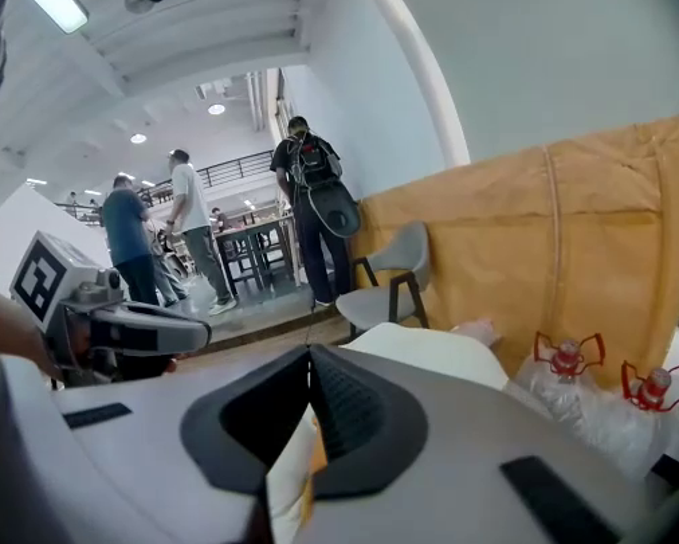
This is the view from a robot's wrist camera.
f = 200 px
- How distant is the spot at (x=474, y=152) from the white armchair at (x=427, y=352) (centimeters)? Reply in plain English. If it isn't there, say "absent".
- Straight-line distance, the white armchair at (x=427, y=352) to the spot at (x=474, y=152): 90 cm.
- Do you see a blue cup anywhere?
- No.
